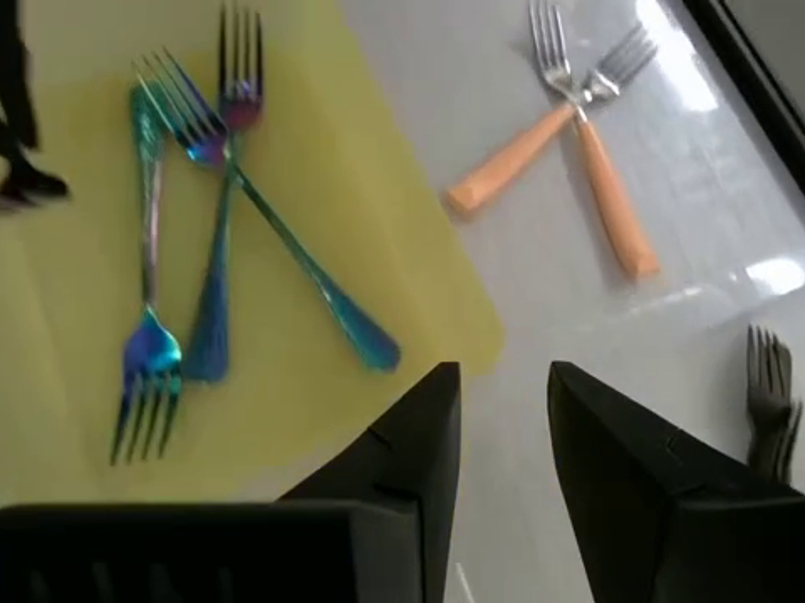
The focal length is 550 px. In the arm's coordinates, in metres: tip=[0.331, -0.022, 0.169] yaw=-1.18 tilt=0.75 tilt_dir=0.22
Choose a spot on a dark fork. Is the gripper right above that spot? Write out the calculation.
Dark fork: pixel (768, 399)
Spot straight below the gripper: (433, 465)
Offset right in the picture ≈ 0.197 m
Offset up in the picture ≈ 0.041 m
Picture right, in the arm's axes = (cos(yaw), sin(yaw)) = (cos(-1.18), sin(-1.18)) = (0.381, -0.925)
Picture up, in the arm's axes = (-sin(yaw), cos(yaw)) = (0.925, 0.381)
Move = offset right × picture right + offset up × picture up = 0.197 × (0.381, -0.925) + 0.041 × (0.925, 0.381) = (0.113, -0.167) m
Target = tip + move = (0.331, -0.022) + (0.113, -0.167) = (0.444, -0.189) m
Length of the move = √(0.113² + (-0.167)²) = 0.202 m
Lined up (within 0.02 m)? 0.202 ≥ 0.02, so no
